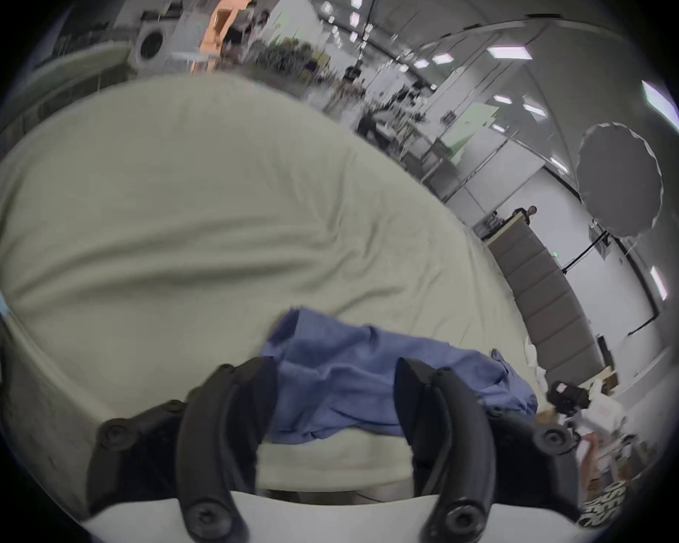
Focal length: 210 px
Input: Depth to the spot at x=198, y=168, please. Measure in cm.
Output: around 22.5 centimeters
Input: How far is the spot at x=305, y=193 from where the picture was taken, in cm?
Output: around 32.4 centimeters
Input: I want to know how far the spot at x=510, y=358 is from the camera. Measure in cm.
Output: around 48.5 centimeters
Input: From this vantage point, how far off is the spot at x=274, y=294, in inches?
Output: around 7.9 inches
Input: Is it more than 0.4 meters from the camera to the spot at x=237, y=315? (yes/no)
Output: no
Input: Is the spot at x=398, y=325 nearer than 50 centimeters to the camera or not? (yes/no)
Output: yes
